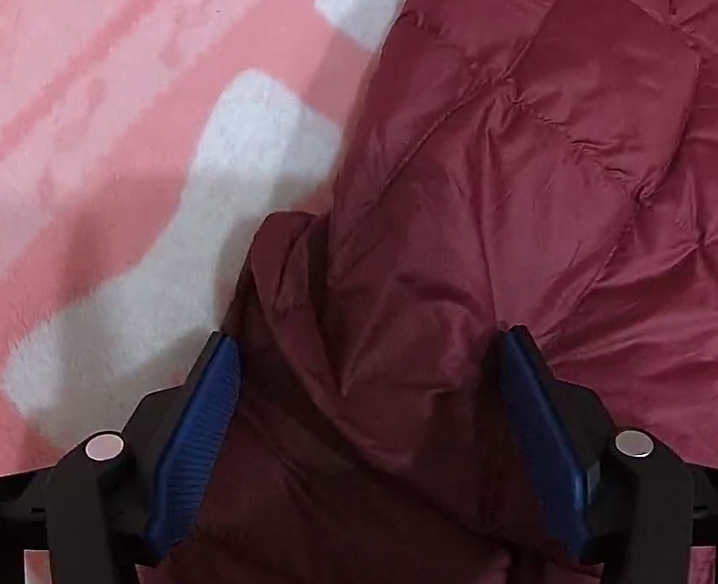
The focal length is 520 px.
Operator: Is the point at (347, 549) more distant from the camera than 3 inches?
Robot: Yes
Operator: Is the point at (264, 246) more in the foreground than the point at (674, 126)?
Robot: Yes
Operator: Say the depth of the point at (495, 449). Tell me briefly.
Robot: Looks like 4.3 inches.
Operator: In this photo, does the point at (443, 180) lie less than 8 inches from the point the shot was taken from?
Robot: Yes
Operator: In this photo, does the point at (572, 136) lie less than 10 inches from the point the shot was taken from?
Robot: Yes
